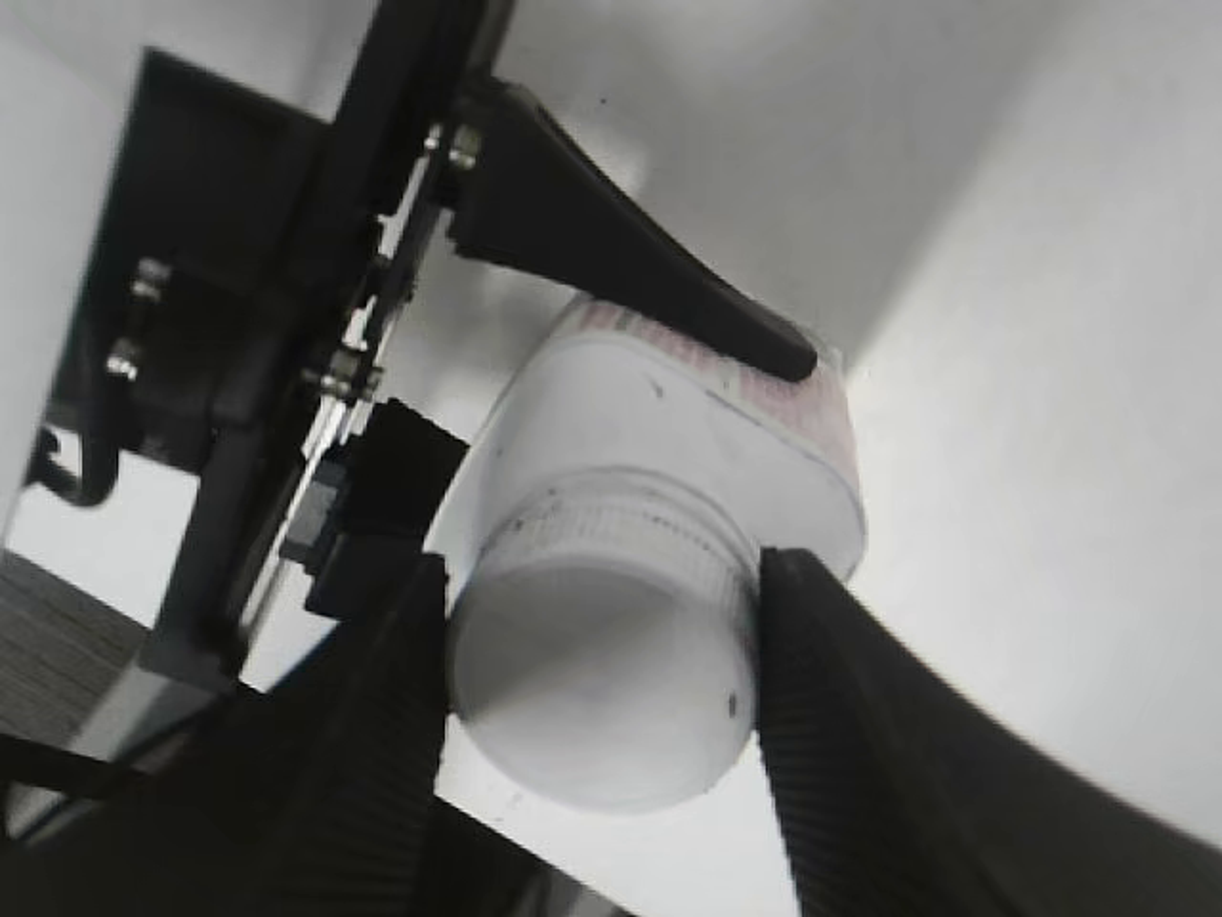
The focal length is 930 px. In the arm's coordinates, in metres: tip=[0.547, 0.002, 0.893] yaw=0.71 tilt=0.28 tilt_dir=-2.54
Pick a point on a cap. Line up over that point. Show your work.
Cap: pixel (600, 671)
Where the gripper would land: (606, 619)
Error right in the picture ~ 0.003 m
Error up in the picture ~ 0.003 m
Picture right, in the arm's axes = (cos(yaw), sin(yaw)) = (cos(0.71), sin(0.71)) = (0.758, 0.652)
Picture up, in the arm's axes = (-sin(yaw), cos(yaw)) = (-0.652, 0.758)
Move = error right * picture right + error up * picture up = 0.003 * (0.758, 0.652) + 0.003 * (-0.652, 0.758) = (0.000, 0.004) m
New position = tip + move = (0.547, 0.002) + (0.000, 0.004) = (0.547, 0.006) m
Length of the move = sqrt(0.000**2 + 0.004**2) = 0.004 m
Already lined up (within 0.02 m)? 0.004 < 0.02, so yes
